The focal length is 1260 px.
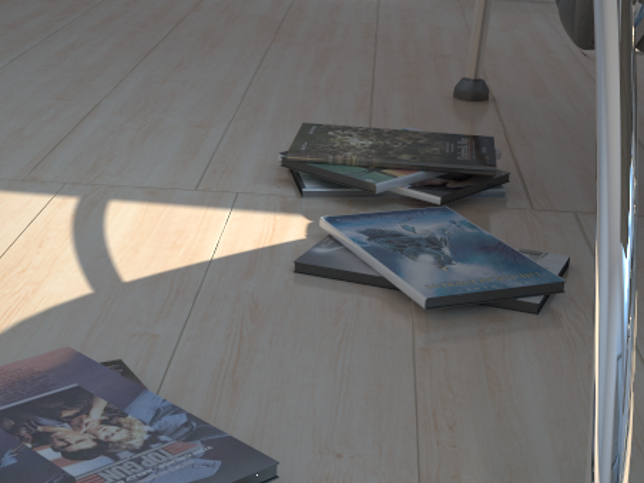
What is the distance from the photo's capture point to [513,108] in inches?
99.1

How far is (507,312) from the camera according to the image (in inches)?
57.8

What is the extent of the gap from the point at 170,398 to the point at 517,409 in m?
0.34

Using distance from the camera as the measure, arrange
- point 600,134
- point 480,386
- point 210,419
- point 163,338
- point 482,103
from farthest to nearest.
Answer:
point 482,103 > point 163,338 > point 480,386 > point 210,419 > point 600,134

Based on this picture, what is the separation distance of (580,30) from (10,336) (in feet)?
2.38

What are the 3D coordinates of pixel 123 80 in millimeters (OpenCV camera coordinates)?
(-393, -321, 2582)

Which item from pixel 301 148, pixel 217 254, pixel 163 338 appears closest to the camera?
pixel 163 338

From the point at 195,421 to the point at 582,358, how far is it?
0.45 meters

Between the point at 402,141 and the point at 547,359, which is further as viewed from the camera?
the point at 402,141

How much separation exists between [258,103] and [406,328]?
112 cm

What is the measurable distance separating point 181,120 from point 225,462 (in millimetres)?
1310

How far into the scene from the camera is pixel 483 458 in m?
1.13

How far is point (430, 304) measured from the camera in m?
1.43

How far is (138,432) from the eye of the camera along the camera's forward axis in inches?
43.3

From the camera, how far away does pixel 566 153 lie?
2.20 metres

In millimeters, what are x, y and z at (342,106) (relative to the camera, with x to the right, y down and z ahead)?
(41, -262, 2463)

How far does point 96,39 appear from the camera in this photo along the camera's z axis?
9.82 feet

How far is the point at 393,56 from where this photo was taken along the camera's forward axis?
2992 millimetres

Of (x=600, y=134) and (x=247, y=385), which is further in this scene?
(x=247, y=385)

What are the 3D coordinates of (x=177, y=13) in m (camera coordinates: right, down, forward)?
(-0.38, -0.60, 3.41)

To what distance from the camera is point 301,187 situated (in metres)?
1.89

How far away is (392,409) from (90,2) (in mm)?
2530

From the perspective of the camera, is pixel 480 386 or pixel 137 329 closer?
pixel 480 386
